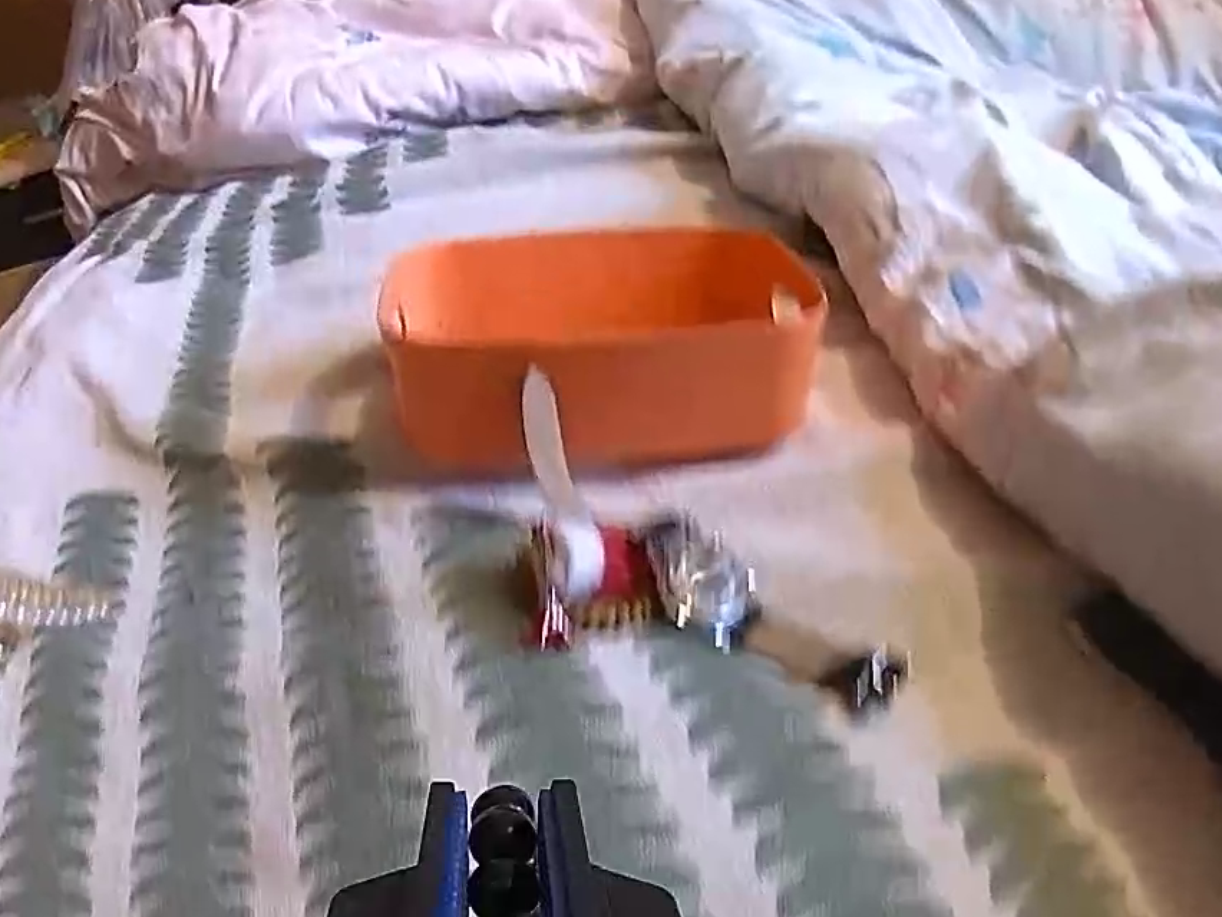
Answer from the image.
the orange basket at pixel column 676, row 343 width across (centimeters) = 18.3
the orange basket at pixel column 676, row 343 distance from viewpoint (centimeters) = 34.2
